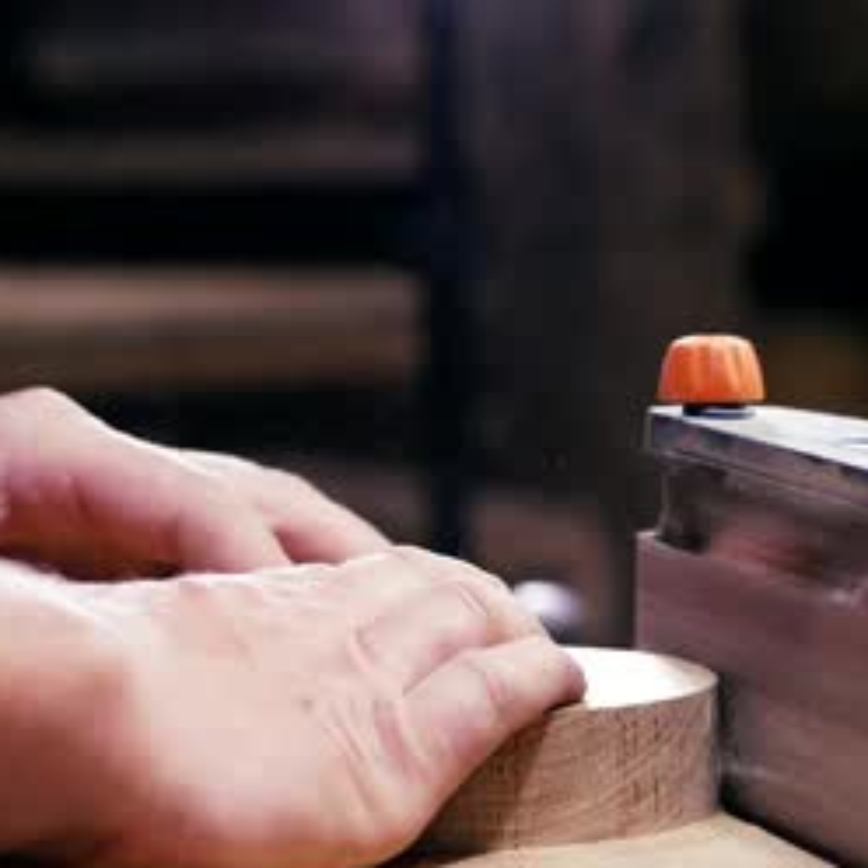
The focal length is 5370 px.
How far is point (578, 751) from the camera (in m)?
1.576
